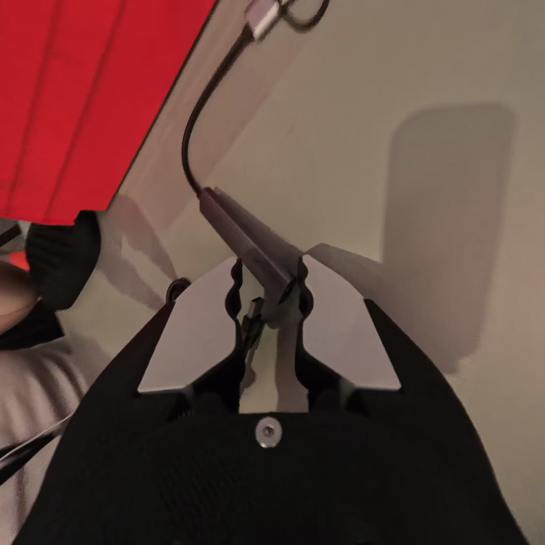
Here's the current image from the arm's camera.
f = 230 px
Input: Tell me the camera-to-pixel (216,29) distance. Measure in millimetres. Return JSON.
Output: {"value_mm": 166}
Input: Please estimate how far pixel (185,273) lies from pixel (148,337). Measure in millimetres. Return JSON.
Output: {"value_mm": 139}
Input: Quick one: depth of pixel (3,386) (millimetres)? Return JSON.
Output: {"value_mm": 302}
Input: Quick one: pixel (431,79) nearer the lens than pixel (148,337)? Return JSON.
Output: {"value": false}
